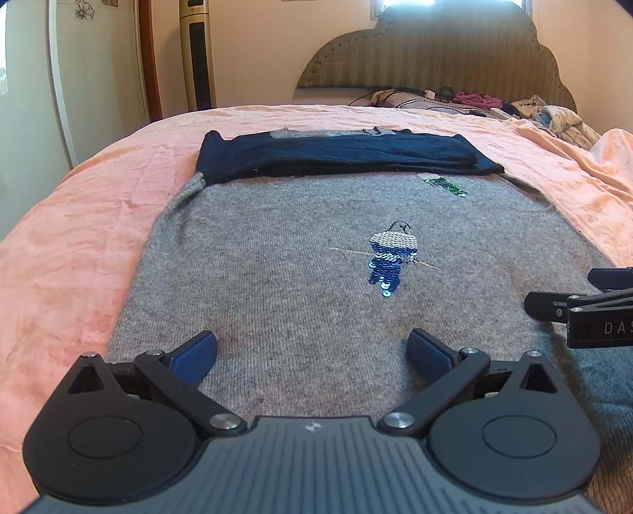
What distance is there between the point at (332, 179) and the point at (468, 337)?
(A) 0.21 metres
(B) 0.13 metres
A

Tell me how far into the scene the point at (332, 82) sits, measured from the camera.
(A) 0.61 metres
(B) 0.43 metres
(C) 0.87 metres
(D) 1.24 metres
D

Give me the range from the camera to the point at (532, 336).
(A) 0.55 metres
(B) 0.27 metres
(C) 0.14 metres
C

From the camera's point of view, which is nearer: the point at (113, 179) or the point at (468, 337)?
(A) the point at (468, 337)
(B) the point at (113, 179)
A

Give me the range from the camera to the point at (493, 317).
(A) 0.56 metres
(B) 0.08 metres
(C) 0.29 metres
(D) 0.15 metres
D

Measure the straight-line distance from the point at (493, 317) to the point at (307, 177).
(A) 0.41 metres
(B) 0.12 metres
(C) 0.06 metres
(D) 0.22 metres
D

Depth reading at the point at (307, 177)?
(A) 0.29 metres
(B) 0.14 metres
A

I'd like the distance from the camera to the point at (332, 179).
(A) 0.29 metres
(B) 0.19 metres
A

